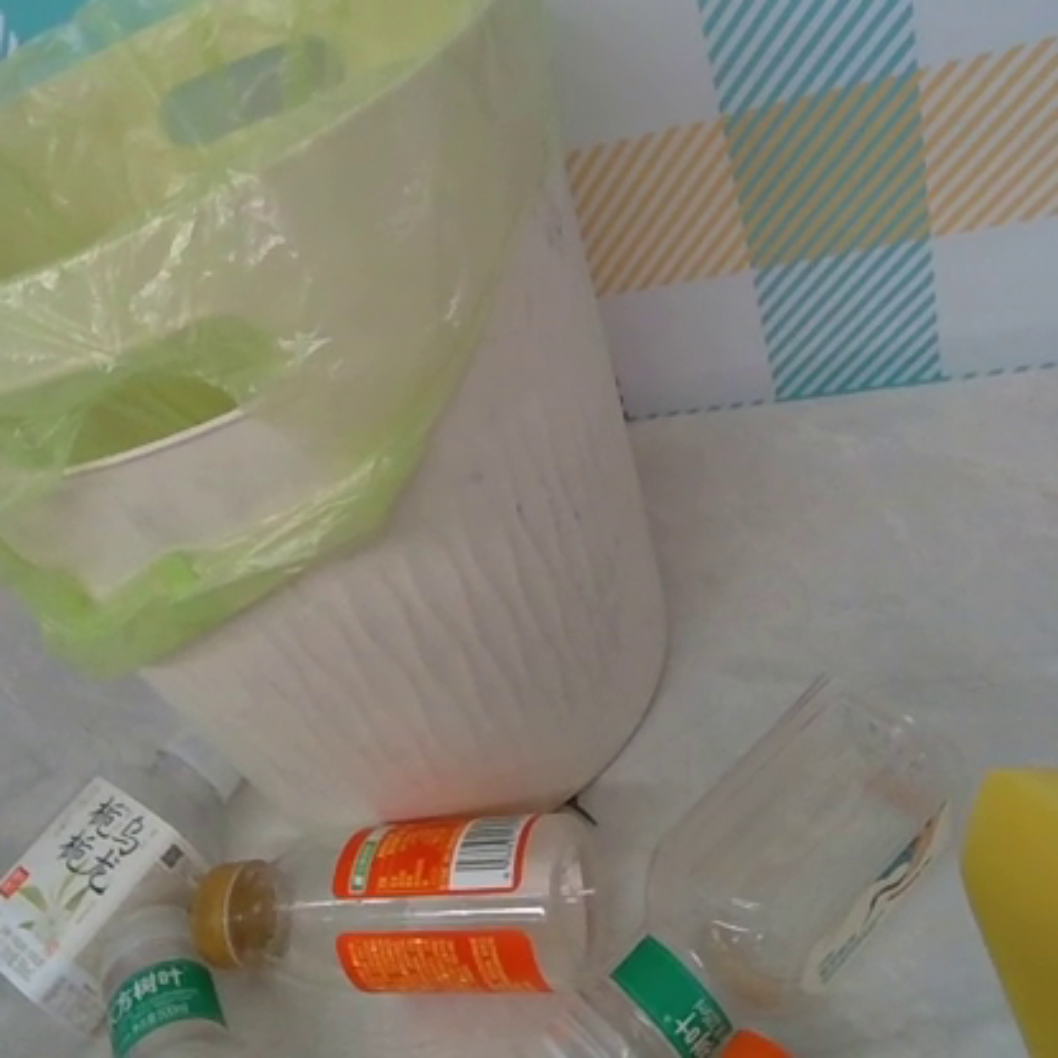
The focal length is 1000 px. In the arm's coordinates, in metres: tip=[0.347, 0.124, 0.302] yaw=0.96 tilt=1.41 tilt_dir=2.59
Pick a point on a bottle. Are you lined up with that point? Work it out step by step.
Bottle: at (415, 906)
Where the gripper would land if it went straight down: below the picture
Error right in the picture ≈ -0.095 m
Error up in the picture ≈ 0.132 m
Picture right, in the arm's axes = (cos(yaw), sin(yaw)) = (cos(0.96), sin(0.96)) = (0.574, 0.819)
Picture up, in the arm's axes = (-sin(yaw), cos(yaw)) = (-0.819, 0.574)
Move = error right × picture right + error up × picture up = -0.095 × (0.574, 0.819) + 0.132 × (-0.819, 0.574) = (-0.163, -0.002) m
Target = tip + move = (0.347, 0.124) + (-0.163, -0.002) = (0.184, 0.122) m
Distance to move = √((-0.163)² + (-0.002)²) = 0.163 m
Lined up (within 0.02 m)? 0.163 ≥ 0.02, so no
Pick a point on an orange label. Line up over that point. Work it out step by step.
Orange label: at (403, 962)
Where the gripper would land if it went straight down: below the picture
Error right in the picture ≈ -0.105 m
Error up in the picture ≈ 0.120 m
Picture right, in the arm's axes = (cos(yaw), sin(yaw)) = (cos(0.96), sin(0.96)) = (0.574, 0.819)
Picture up, in the arm's axes = (-sin(yaw), cos(yaw)) = (-0.819, 0.574)
Move = error right × picture right + error up × picture up = -0.105 × (0.574, 0.819) + 0.120 × (-0.819, 0.574) = (-0.159, -0.017) m
Target = tip + move = (0.347, 0.124) + (-0.159, -0.017) = (0.188, 0.107) m
Distance to move = √((-0.159)² + (-0.017)²) = 0.160 m
Lined up before the move (within 0.02 m)? 0.160 ≥ 0.02, so no
